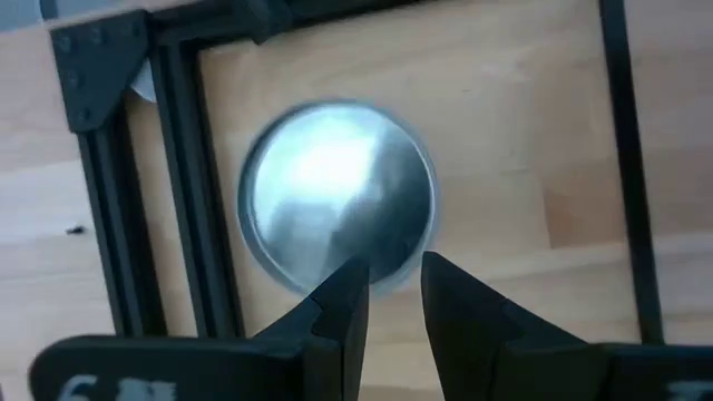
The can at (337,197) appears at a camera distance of 20.0 cm.
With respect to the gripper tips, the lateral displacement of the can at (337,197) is 2.3 cm left.
